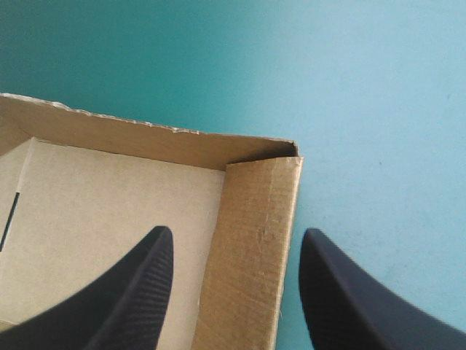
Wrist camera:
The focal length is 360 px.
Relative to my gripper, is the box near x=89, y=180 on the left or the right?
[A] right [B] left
[B] left
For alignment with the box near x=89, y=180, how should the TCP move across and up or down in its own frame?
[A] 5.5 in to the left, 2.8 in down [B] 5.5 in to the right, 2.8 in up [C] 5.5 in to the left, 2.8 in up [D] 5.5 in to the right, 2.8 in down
[A] 5.5 in to the left, 2.8 in down
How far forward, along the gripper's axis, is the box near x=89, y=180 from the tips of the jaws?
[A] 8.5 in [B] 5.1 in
[A] 8.5 in
